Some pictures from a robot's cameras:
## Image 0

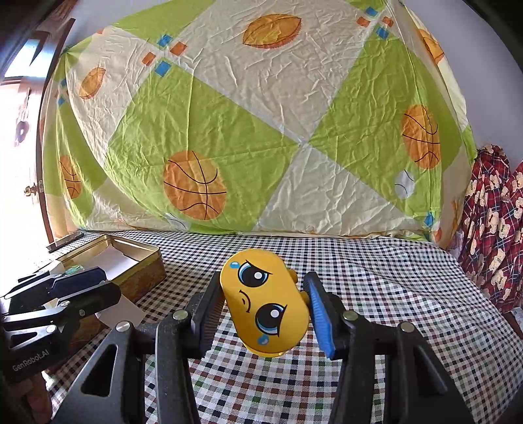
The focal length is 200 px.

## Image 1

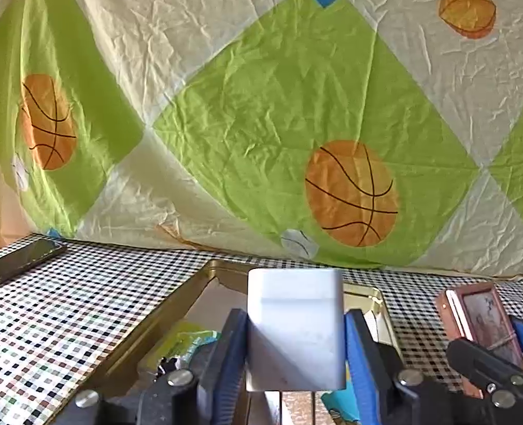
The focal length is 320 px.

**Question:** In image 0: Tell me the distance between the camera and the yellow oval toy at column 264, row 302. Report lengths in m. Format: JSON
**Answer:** {"value_m": 0.096}

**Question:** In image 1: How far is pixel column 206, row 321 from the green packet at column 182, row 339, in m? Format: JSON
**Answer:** {"value_m": 0.066}

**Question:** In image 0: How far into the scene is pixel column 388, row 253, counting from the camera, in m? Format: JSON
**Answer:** {"value_m": 0.348}

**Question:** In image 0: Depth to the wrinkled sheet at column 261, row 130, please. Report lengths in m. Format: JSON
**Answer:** {"value_m": 0.375}

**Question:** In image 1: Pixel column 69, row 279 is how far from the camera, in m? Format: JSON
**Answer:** {"value_m": 0.362}

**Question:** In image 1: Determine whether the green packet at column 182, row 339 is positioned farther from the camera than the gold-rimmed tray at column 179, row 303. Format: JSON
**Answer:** {"value": false}

